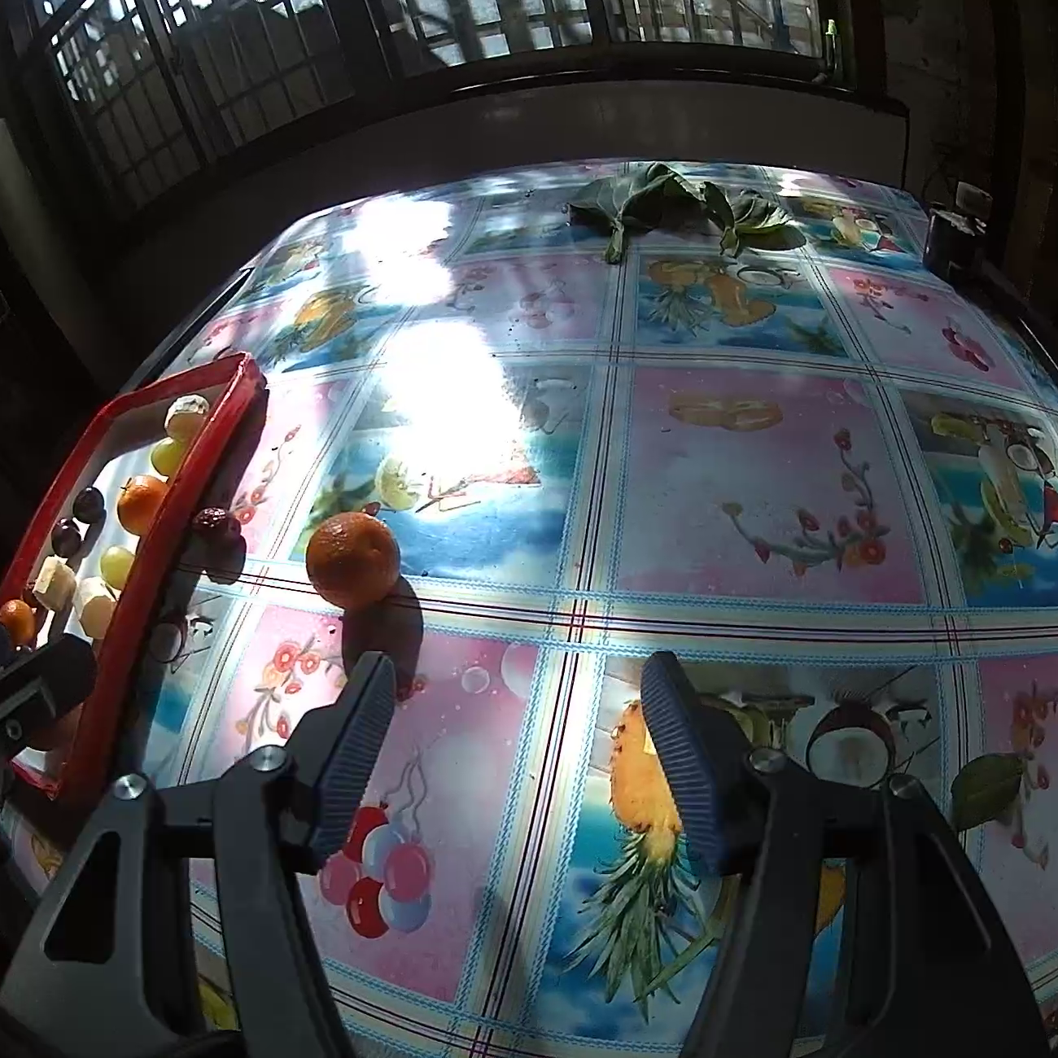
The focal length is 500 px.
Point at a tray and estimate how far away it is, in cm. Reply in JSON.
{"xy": [124, 427], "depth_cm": 33.0}
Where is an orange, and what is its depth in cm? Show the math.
Pixel: (351, 560)
Opposite edges: (310, 580), (394, 538)
Span in pixels = sqrt((394 - 310)**2 + (580 - 538)**2) = 94 px
True span ~ 3.4 cm
Distance from the camera = focal length * true span / span in pixels = 500 * 3.4 / 94 = 18.1 cm
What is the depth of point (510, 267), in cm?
33.3
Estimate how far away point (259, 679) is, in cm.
17.8
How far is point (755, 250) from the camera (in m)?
0.300
